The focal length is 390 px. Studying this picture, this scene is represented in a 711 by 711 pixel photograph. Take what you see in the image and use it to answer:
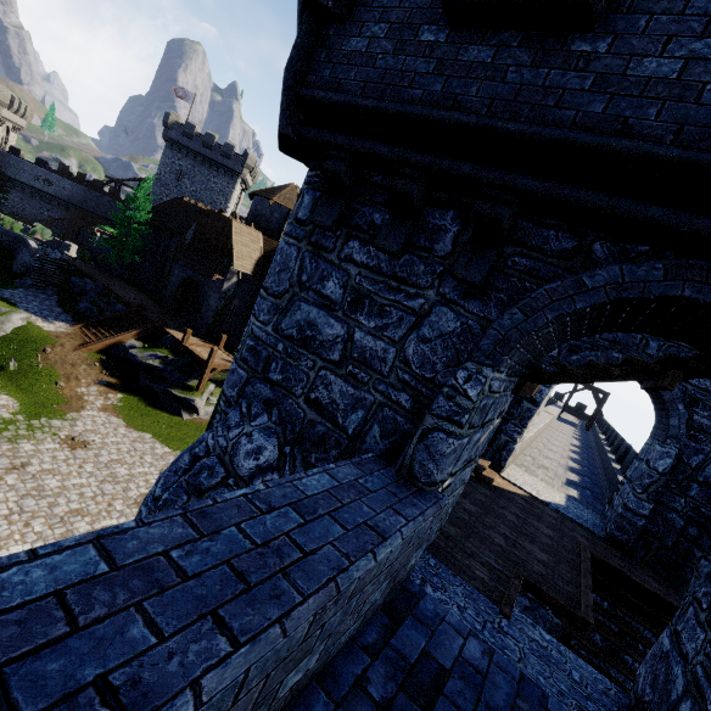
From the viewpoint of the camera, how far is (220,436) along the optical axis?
17.0 ft

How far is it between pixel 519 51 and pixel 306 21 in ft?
8.50

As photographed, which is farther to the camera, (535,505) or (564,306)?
(535,505)

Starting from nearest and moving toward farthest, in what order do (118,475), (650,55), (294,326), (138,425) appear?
(650,55), (294,326), (118,475), (138,425)

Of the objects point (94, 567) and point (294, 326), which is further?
point (294, 326)

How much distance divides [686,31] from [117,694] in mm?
5061

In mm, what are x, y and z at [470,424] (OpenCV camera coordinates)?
(1191, 718, 3981)

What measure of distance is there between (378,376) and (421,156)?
2.34m

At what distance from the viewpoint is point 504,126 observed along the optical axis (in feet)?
11.4

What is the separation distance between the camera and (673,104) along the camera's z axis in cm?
292

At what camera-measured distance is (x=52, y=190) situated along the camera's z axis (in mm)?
51922

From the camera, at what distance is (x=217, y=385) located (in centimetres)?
2786

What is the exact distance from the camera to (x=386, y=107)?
4.10m

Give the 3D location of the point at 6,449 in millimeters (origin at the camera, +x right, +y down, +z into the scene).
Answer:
(-14735, 4030, 16519)

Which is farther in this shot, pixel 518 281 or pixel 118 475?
pixel 118 475

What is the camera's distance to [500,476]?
11140 millimetres

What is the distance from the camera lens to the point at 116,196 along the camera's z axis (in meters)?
54.6

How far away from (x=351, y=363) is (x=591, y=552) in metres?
7.62

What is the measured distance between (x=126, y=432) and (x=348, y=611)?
74.0 ft

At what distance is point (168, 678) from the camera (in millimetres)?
1392

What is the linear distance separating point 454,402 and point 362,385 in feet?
3.89

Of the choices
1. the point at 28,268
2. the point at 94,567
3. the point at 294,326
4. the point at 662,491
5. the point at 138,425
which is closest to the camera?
the point at 94,567

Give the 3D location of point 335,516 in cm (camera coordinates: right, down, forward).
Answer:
(-14, 119, 283)
